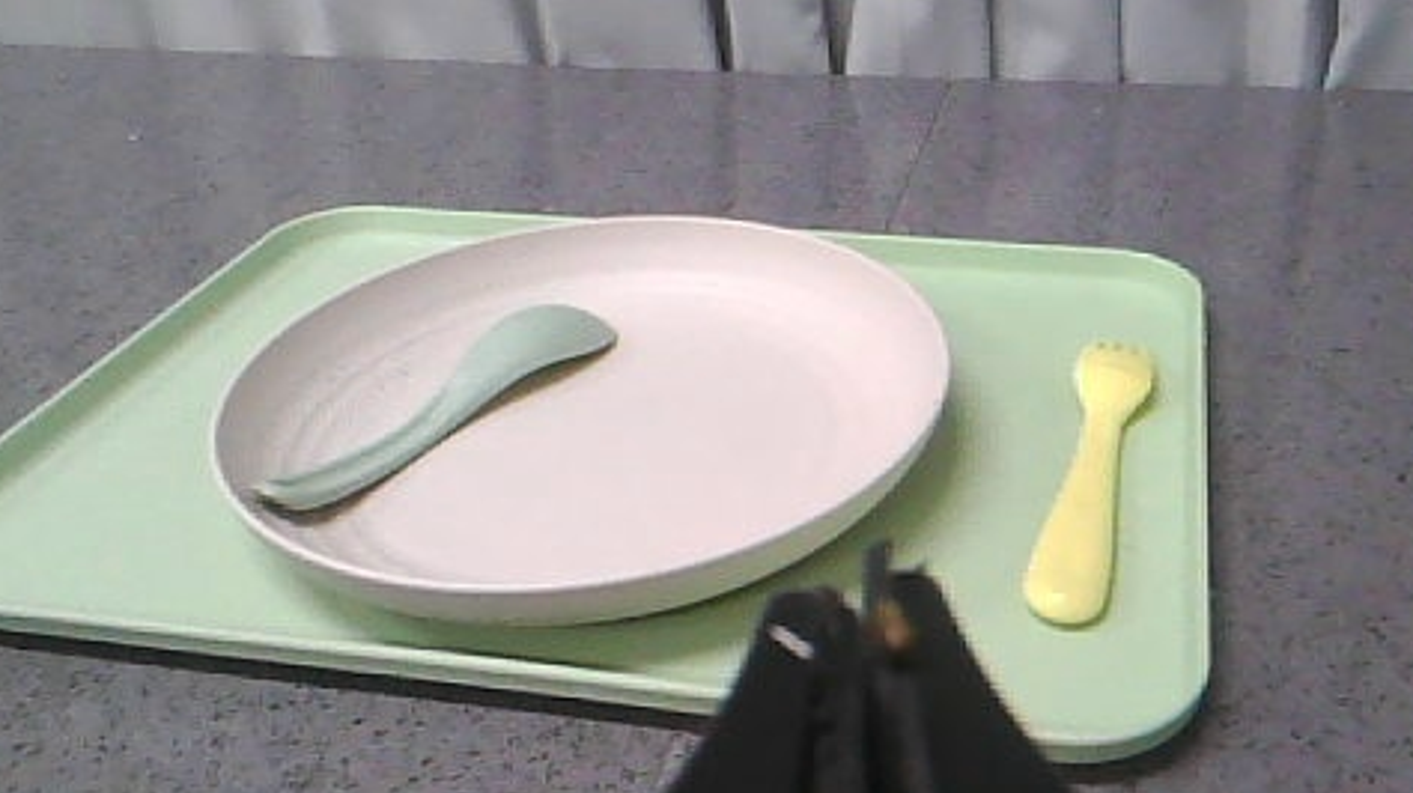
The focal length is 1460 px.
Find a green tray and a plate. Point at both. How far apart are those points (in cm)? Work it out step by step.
Green tray: at (84, 526), depth: about 45.2 cm
Plate: at (761, 403), depth: about 49.4 cm
Gap across the image: about 20.8 cm
Depth gap = 49.4 - 45.2 = 4.2 cm
Distance = sqrt(gap across the image^2 + depth gap^2) = sqrt(20.8^2 + 4.2^2) = 21.2 cm
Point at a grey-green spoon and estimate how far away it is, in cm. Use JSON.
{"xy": [535, 338], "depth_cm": 50.9}
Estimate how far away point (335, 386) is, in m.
0.494
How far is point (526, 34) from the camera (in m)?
0.868
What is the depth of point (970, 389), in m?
0.499
